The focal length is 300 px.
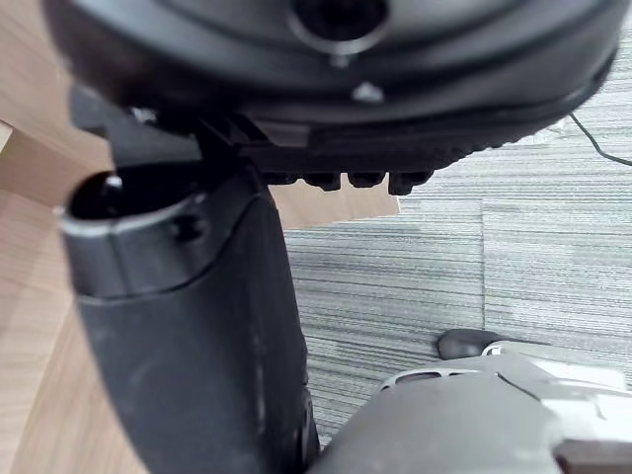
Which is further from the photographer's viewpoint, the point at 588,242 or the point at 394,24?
the point at 588,242

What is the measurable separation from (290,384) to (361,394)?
0.607 metres

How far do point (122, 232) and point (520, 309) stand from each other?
0.655m

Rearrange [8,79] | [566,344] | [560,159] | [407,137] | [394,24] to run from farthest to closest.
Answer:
[560,159] → [566,344] → [8,79] → [407,137] → [394,24]

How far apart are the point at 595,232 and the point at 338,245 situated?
494 mm

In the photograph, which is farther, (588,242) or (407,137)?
(588,242)

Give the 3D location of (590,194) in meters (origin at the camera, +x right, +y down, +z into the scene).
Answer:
(0.512, -0.094, 0.573)

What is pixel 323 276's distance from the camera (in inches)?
27.53

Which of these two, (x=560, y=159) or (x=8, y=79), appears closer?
(x=8, y=79)

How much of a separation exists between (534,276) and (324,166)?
62.8 centimetres

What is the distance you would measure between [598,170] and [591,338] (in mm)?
323

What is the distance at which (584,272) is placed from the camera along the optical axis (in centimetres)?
53.7

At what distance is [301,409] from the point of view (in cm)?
6.9

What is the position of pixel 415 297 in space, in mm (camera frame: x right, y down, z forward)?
(190, 114, 620)

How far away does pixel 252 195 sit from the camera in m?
0.056

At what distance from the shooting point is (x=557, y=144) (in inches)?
24.41

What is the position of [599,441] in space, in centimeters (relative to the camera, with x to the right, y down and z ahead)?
(5.1, 3.7, 5.4)

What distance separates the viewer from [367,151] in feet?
0.221

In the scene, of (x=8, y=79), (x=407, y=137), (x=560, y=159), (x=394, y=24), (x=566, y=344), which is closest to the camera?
(x=394, y=24)

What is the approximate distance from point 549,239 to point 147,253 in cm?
69.9

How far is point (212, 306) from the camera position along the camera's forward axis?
0.045 meters

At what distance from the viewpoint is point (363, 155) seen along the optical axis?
0.070 meters

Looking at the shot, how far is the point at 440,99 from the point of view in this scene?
51 millimetres
